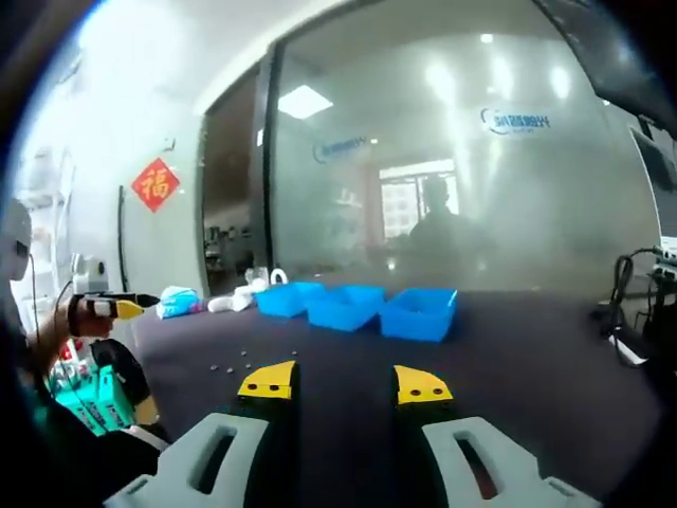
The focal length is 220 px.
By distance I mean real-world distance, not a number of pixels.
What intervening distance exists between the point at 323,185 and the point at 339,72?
0.521m

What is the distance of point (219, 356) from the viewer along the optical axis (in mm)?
303

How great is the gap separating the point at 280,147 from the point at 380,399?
3.496 feet

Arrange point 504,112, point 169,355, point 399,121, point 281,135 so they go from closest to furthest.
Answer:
point 169,355, point 504,112, point 399,121, point 281,135

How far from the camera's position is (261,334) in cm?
39.4

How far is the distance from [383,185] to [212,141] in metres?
1.612

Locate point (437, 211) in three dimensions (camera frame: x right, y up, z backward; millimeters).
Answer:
(262, 149, -622)

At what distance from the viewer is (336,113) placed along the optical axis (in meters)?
0.738

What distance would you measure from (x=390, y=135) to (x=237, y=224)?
1.110 m

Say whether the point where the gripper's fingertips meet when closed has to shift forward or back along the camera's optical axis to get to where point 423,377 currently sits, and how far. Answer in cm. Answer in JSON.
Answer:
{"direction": "back", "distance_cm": 4.0}

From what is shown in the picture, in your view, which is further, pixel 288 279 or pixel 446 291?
pixel 288 279

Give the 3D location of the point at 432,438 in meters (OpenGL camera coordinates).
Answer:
(0.024, -0.051, -0.046)

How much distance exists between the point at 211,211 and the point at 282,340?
5.196ft

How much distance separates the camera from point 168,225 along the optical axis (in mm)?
1298

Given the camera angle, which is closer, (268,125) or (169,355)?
(169,355)

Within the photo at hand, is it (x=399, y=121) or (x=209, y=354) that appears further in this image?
(x=399, y=121)

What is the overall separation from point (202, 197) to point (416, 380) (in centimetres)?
198.0

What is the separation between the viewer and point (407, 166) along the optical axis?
2.107ft

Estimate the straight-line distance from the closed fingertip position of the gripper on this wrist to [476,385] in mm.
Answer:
173

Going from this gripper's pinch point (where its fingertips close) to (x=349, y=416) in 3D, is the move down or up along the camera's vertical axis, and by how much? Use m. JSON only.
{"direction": "down", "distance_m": 0.100}

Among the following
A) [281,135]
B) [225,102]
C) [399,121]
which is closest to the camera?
[399,121]

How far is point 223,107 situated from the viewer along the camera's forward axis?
4.205 feet

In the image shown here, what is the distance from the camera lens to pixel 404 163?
645mm

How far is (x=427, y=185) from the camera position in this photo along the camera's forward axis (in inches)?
24.48

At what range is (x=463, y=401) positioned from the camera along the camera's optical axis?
0.178 m

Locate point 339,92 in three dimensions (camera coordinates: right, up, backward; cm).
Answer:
(-4.2, 67.5, -71.3)

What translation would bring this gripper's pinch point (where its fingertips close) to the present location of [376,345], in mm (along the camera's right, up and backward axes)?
(31, -78, -208)
